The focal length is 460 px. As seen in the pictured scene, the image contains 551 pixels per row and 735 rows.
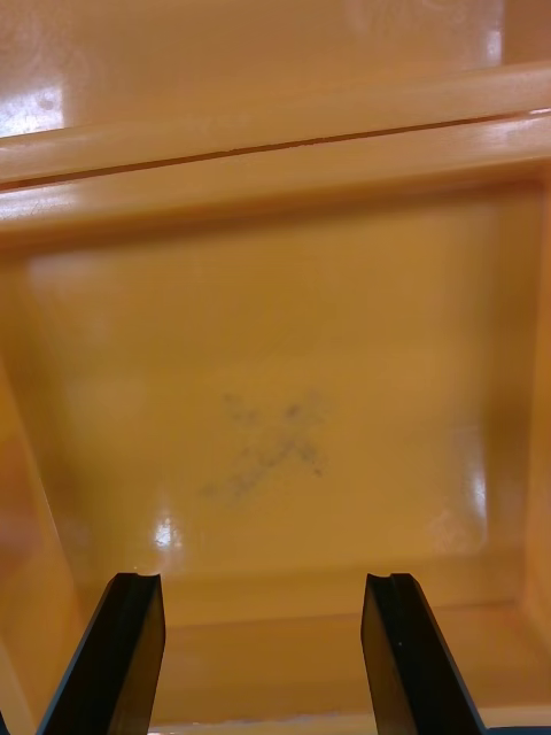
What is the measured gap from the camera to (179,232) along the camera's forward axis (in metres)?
0.23

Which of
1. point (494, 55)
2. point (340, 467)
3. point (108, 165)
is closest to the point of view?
point (108, 165)

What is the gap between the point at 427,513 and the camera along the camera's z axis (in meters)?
0.28

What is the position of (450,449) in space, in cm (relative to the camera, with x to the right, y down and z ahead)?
(10.9, 4.9, 26.6)

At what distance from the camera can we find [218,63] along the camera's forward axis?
20.9 cm

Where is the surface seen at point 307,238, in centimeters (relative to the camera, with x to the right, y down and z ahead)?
(2.1, -6.6, 23.3)

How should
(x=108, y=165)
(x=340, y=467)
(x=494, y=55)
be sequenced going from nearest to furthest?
(x=108, y=165) < (x=494, y=55) < (x=340, y=467)

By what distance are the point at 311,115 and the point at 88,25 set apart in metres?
0.13

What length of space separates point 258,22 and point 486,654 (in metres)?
0.36

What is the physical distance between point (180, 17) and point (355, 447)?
0.23 m

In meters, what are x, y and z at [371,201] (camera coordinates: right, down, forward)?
(0.053, -0.083, 0.226)

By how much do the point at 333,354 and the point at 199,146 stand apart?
13.0 centimetres

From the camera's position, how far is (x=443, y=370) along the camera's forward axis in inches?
9.92

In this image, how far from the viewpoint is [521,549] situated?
28.5 cm

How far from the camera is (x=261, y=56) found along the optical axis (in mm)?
208

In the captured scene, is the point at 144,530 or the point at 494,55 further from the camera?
the point at 144,530

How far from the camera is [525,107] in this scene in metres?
0.15

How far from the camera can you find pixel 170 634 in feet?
1.02

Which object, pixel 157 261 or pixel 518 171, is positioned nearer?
pixel 518 171

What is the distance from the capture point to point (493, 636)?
28.0cm

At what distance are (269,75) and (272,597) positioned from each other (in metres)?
0.31

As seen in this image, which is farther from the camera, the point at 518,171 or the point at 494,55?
the point at 494,55

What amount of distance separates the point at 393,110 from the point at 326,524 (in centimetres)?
22.7
